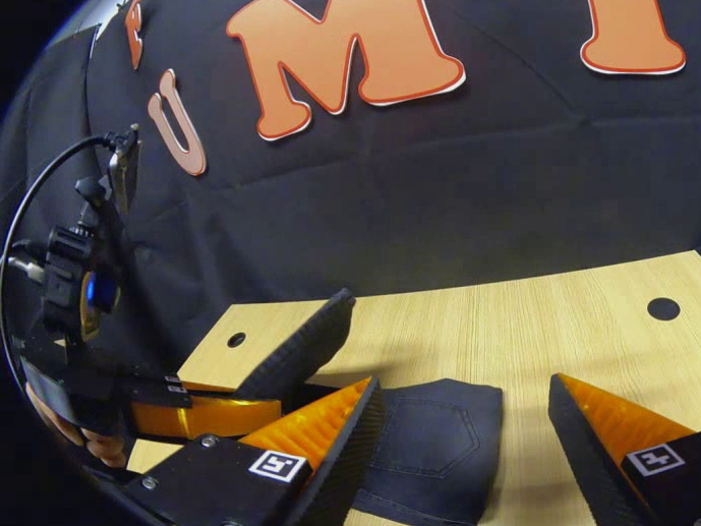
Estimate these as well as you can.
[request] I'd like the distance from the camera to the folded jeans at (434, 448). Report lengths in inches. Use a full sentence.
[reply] Looking through the camera, the folded jeans at (434, 448) are about 11.6 inches away.
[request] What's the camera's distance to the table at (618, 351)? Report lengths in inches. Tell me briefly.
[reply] The depth at the table at (618, 351) is 11.8 inches.
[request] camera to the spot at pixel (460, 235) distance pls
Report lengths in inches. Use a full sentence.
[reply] The image puts the spot at pixel (460, 235) at a depth of 19.3 inches.
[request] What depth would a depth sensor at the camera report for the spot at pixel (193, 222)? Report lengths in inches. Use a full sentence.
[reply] From where the picture was taken, the spot at pixel (193, 222) is about 30.7 inches away.
